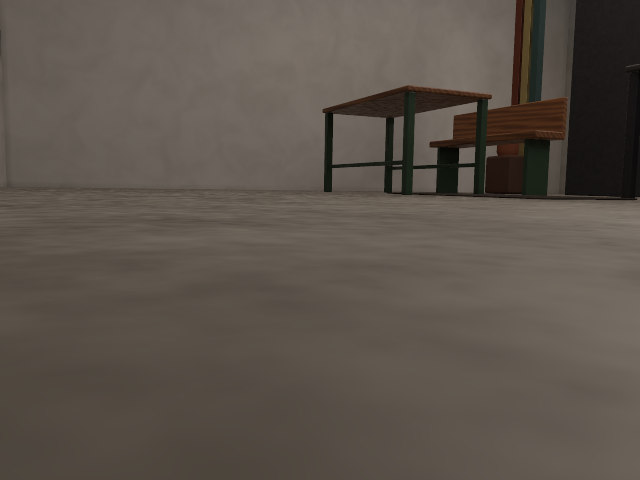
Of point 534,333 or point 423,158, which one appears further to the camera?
point 423,158

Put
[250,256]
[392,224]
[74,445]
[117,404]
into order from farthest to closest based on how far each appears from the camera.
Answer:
[392,224]
[250,256]
[117,404]
[74,445]

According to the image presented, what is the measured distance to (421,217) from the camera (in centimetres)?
107.2

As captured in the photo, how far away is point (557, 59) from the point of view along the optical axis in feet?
25.791

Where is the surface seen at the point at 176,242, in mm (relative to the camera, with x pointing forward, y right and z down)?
(547, -142, 2)

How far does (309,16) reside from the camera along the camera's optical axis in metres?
6.234

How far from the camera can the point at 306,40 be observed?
624.7 centimetres

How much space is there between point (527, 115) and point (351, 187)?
2.408 m

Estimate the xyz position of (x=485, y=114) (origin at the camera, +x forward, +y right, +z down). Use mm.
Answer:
(4120, 1237, -938)

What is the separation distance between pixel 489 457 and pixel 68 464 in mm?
89

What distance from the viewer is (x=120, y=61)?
545.2 cm

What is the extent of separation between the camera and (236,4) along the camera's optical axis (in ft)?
19.282

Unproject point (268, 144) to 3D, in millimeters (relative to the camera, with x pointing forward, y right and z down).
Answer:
(6176, -577, -1070)

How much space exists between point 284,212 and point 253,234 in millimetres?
534

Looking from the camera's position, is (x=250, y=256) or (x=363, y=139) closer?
(x=250, y=256)

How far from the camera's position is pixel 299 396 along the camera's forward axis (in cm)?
15.3

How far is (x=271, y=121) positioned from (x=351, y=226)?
5550 millimetres

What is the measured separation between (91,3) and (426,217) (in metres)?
5.343

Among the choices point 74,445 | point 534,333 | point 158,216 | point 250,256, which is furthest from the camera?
point 158,216

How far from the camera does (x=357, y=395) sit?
6.09 inches

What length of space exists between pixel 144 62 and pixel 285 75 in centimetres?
151.9

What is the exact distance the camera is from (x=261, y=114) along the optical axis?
6.109 meters
